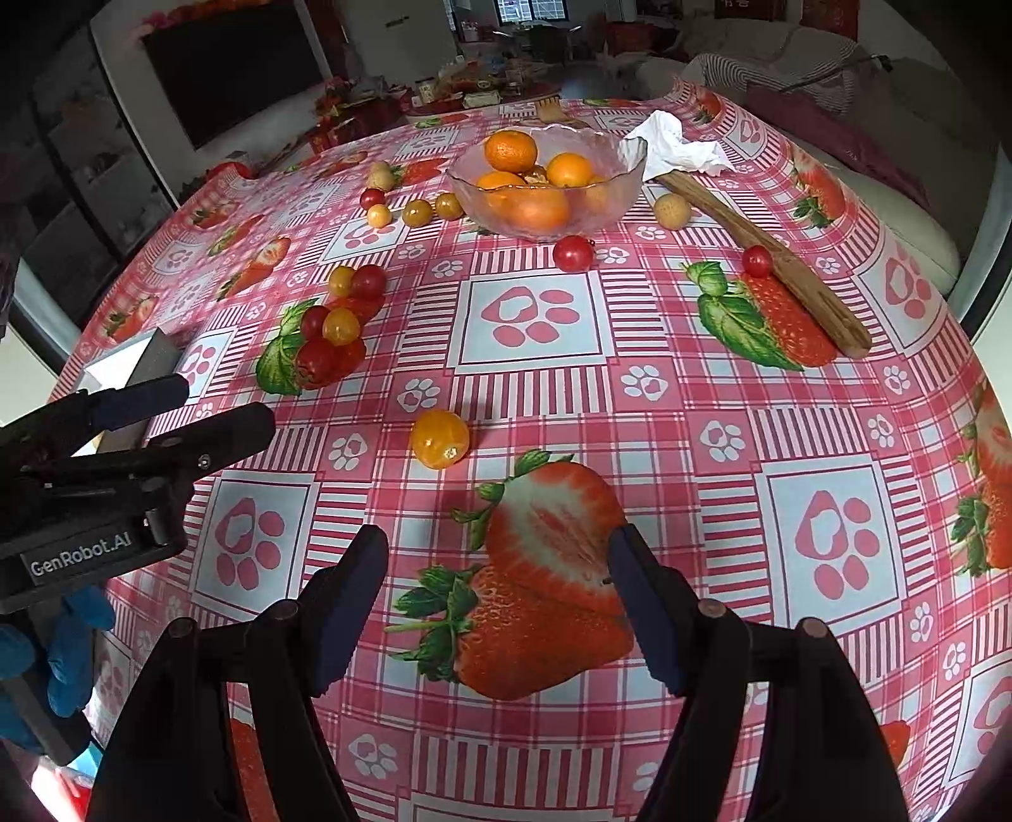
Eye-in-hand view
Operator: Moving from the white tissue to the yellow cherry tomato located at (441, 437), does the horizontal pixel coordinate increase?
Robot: No.
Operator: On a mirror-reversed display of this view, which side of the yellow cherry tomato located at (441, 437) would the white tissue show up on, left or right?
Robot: Left.
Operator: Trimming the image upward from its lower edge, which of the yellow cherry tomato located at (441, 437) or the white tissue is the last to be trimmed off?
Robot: The white tissue.
